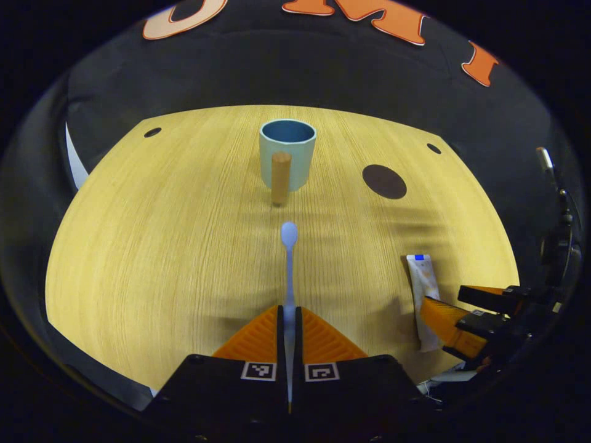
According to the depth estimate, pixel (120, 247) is 192 mm from the camera.
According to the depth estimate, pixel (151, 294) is 166 mm from the camera.
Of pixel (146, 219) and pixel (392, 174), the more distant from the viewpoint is pixel (392, 174).
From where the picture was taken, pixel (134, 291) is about 163 mm away.
